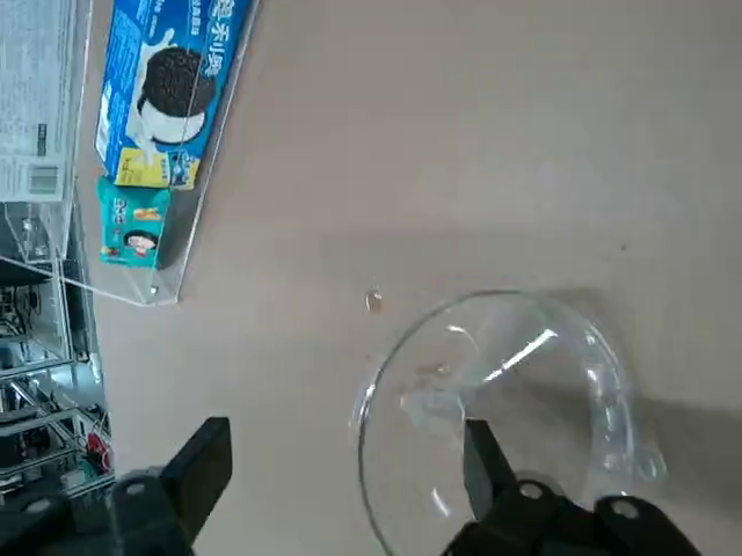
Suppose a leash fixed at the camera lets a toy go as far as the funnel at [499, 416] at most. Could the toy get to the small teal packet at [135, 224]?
no
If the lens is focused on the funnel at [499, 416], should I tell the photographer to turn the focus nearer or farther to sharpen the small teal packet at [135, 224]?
farther
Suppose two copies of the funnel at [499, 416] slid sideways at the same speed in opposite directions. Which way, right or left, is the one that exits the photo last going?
left
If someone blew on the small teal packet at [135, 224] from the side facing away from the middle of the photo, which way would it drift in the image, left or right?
right
